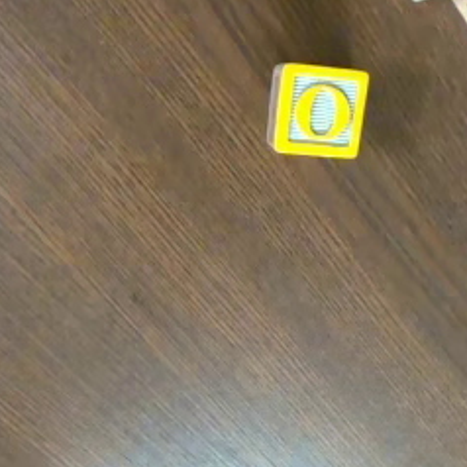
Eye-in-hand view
Check whether the width of the yellow cube at pixel (x=314, y=91) is under 0.73 inches. Format: JSON
=> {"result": false}
What's the depth to the yellow cube at pixel (x=314, y=91) in inches? Format: JSON
=> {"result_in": 9}
